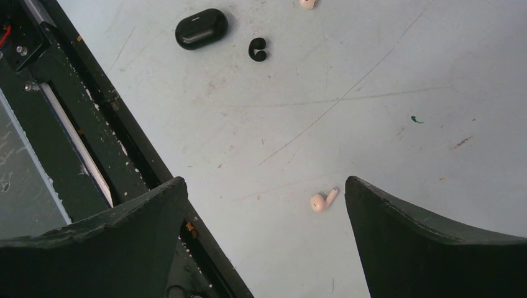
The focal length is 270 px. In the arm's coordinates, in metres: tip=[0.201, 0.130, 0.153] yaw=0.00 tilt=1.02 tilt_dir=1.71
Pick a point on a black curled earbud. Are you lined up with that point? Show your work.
Black curled earbud: pixel (258, 43)
Spot straight below the gripper: (298, 181)
Error right in the image ≈ -0.038 m
Error up in the image ≈ 0.157 m
Image right, in the arm's axes = (cos(yaw), sin(yaw)) = (cos(0.00), sin(0.00)) = (1.000, 0.000)
Image up, in the arm's axes = (-sin(yaw), cos(yaw)) = (0.000, 1.000)
Move = error right × image right + error up × image up = -0.038 × (1.000, 0.000) + 0.157 × (0.000, 1.000) = (-0.038, 0.157) m
New position = tip + move = (0.201, 0.130) + (-0.038, 0.157) = (0.163, 0.287) m
Distance to move = √((-0.038)² + 0.157²) = 0.162 m
Lined up (within 0.02 m)? 0.162 ≥ 0.02, so no
